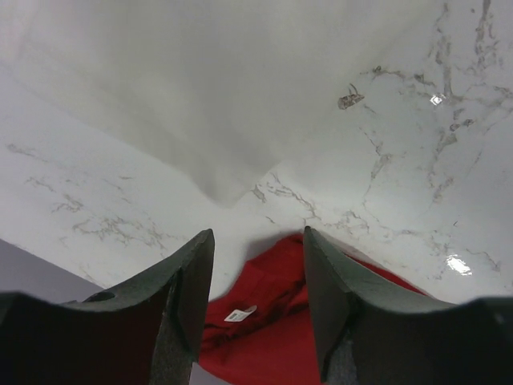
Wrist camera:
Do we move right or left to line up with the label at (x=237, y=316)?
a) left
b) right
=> a
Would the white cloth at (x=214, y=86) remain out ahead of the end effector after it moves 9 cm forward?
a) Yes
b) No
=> b
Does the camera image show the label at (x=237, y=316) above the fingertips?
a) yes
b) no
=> b
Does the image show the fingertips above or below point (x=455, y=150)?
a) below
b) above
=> a
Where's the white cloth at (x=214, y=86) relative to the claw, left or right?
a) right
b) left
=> b
